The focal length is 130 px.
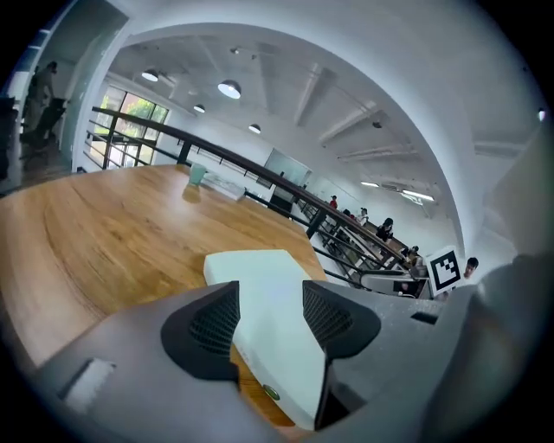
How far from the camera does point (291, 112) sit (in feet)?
15.155

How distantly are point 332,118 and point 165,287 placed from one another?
5.684m

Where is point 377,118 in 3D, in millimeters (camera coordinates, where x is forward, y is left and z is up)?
(2277, -2591, 2563)

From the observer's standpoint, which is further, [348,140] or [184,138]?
[348,140]

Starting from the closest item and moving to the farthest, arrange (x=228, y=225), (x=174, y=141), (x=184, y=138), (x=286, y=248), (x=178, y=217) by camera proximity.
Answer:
(x=178, y=217)
(x=228, y=225)
(x=286, y=248)
(x=184, y=138)
(x=174, y=141)

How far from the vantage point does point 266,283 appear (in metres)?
0.244

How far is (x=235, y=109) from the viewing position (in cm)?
524.9

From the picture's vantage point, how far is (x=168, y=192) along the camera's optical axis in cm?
42.4

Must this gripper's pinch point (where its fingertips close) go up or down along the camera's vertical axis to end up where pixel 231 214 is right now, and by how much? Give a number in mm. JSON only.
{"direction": "up", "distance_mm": 76}

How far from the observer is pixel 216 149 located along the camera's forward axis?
2.898 ft

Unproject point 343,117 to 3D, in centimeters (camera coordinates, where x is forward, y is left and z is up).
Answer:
(337.3, -225.0, 338.5)

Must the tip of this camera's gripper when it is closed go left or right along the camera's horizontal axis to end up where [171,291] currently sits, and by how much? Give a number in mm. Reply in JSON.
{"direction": "left", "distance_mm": 190}

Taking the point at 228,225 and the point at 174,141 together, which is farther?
the point at 174,141

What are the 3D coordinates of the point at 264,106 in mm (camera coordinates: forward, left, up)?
(4905, 495, 5197)

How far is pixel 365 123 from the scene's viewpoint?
2924mm

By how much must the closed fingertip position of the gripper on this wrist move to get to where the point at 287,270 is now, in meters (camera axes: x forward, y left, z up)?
(0.202, -0.023, -0.075)

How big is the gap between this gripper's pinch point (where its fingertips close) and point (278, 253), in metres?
0.254

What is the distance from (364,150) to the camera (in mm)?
4224

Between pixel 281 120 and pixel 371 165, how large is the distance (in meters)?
4.767

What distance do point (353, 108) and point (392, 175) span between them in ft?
10.835

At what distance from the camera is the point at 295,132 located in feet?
19.302

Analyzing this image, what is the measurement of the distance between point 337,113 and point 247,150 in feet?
15.410

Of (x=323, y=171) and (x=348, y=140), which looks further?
(x=323, y=171)

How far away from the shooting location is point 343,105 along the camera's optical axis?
2.812 meters

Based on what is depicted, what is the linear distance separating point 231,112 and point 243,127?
3.426ft

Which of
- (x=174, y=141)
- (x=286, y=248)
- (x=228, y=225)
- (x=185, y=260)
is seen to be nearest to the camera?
(x=185, y=260)

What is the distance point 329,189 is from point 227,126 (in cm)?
675.2
